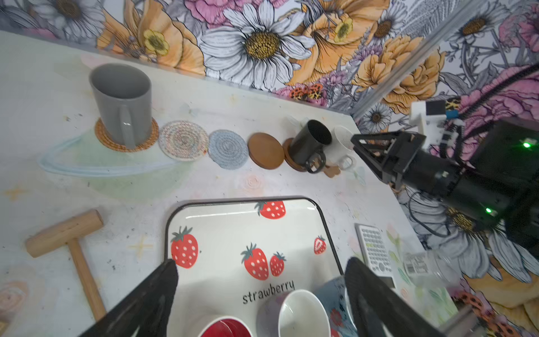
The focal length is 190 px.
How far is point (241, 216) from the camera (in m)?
0.40
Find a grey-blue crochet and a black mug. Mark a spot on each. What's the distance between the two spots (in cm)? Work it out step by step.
Grey-blue crochet: at (227, 149), depth ~ 46.8 cm
Black mug: at (311, 138), depth ~ 47.1 cm
Offset across the image ~ 21.0 cm
Depth offset = 47.1 - 46.8 = 0.3 cm
Total distance = sqrt(offset across the image**2 + depth offset**2) = sqrt(21.0**2 + 0.3**2) = 21.0 cm
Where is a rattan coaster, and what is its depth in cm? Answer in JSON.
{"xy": [102, 135], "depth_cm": 35.9}
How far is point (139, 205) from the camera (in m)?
0.33
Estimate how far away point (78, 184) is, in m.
0.31
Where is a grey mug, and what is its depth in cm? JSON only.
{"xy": [120, 84], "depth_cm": 33.5}
